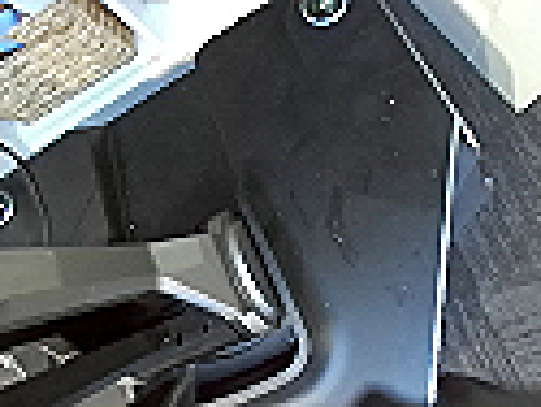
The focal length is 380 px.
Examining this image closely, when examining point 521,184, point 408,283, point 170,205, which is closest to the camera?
point 408,283

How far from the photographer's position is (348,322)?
1.235 feet

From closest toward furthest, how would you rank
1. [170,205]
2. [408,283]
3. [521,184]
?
[408,283]
[170,205]
[521,184]

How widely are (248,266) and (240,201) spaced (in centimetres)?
7.7

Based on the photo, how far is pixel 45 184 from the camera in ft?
1.78

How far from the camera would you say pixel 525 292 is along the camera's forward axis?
23.83 inches

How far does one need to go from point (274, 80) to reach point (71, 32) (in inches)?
15.24

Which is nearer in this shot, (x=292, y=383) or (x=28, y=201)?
(x=292, y=383)

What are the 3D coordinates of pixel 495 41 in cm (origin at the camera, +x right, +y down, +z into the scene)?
(29.2, -21.1, 50.4)

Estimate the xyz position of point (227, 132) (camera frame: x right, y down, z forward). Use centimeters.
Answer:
(-5.3, -8.7, 46.2)

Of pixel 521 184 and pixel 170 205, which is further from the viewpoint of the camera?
pixel 521 184

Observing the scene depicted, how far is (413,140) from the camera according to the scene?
392 millimetres

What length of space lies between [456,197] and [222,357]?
1.012 ft

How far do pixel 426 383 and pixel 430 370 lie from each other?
0.042 ft

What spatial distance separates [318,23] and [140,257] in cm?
34.4

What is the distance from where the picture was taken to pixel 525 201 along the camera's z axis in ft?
2.03

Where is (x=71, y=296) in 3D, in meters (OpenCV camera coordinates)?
(-0.100, 0.047, 0.185)

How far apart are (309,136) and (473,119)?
37.5 centimetres

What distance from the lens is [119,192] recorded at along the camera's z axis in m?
0.53

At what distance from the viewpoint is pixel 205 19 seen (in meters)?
0.72

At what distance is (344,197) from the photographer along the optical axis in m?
0.40

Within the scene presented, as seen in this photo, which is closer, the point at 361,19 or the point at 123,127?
the point at 361,19

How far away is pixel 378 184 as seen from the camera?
0.39 m
